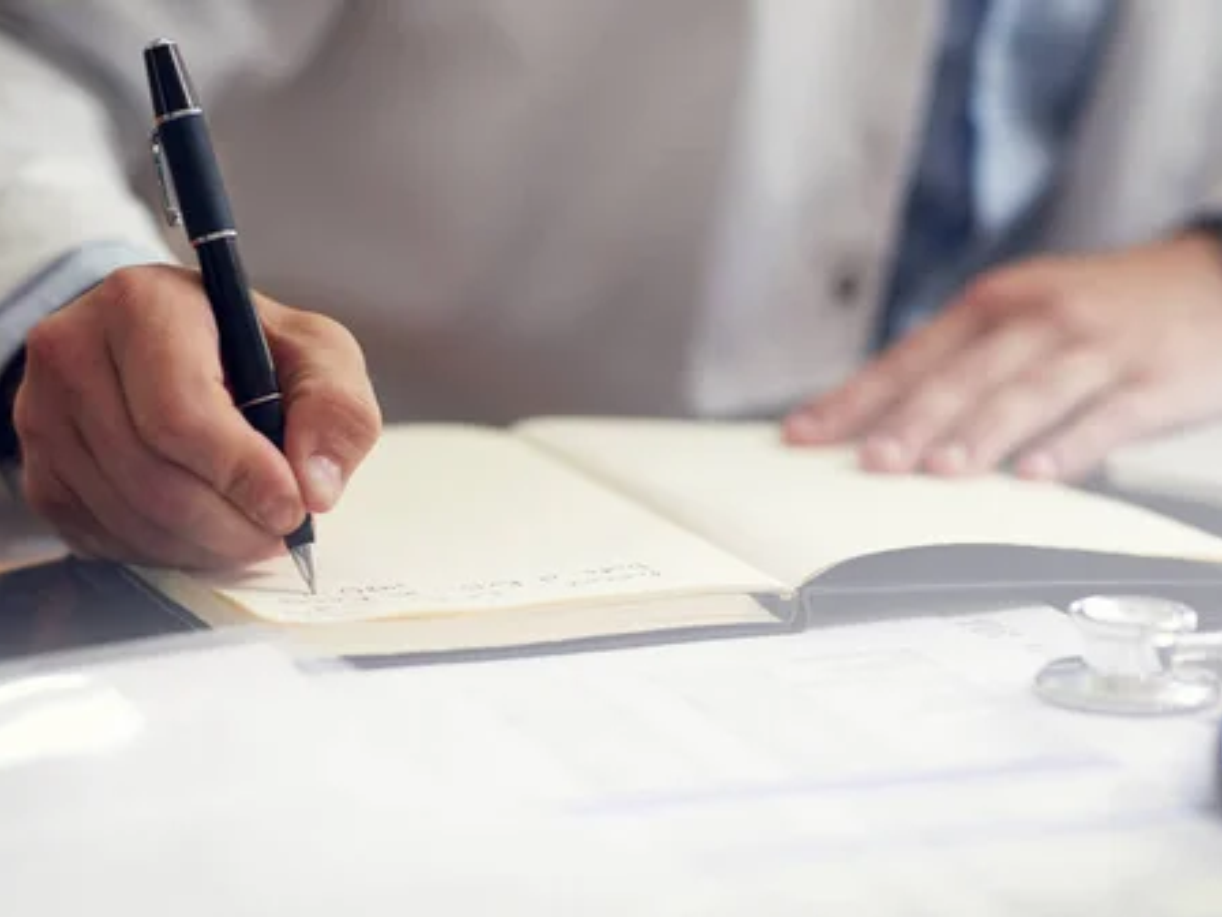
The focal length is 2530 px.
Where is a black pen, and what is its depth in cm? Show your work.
Pixel: (216, 252)
Edge pixels: (156, 45), (315, 585)
Size in pixels = √((315 − 156)² + (585 − 45)²) = 563 px
True size ≈ 13.9 cm
Distance = focal length × true size ÷ size in pixels = 2530 × 13.9 ÷ 563 = 62.5 cm
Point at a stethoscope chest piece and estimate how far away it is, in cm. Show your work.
Pixel: (1127, 661)
Edge pixels: (1048, 664), (1217, 678)
Size in pixels = √((1217 − 1048)² + (678 − 664)²) = 170 px
True size ≈ 3.7 cm
Distance = focal length × true size ÷ size in pixels = 2530 × 3.7 ÷ 170 = 55.1 cm
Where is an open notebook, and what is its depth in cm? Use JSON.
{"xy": [683, 541], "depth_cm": 64.8}
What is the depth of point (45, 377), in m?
0.68
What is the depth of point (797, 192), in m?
0.96
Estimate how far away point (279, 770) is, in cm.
50.4
